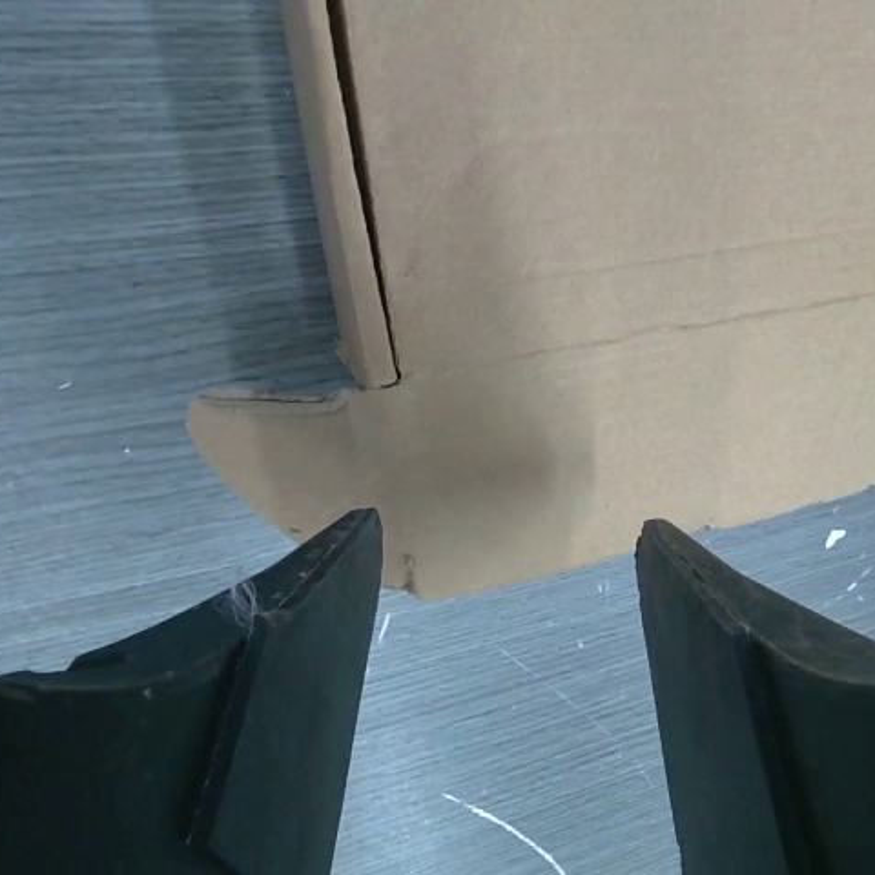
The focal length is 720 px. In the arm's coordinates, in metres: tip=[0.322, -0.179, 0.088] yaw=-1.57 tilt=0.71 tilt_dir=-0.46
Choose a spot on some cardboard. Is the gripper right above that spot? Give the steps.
Cardboard: at (724, 263)
Where the gripper would land: (477, 497)
Error right in the image ≈ 0.058 m
Error up in the image ≈ 0.052 m
Image right, in the arm's axes = (cos(yaw), sin(yaw)) = (cos(-1.57), sin(-1.57)) = (0.001, -1.000)
Image up, in the arm's axes = (-sin(yaw), cos(yaw)) = (1.000, 0.001)
Move = error right × image right + error up × image up = 0.058 × (0.001, -1.000) + 0.052 × (1.000, 0.001) = (0.052, -0.058) m
New position = tip + move = (0.322, -0.179) + (0.052, -0.058) = (0.374, -0.237) m
Distance to move = √(0.052² + (-0.058)²) = 0.078 m
Lined up (within 0.02 m)? 0.078 ≥ 0.02, so no
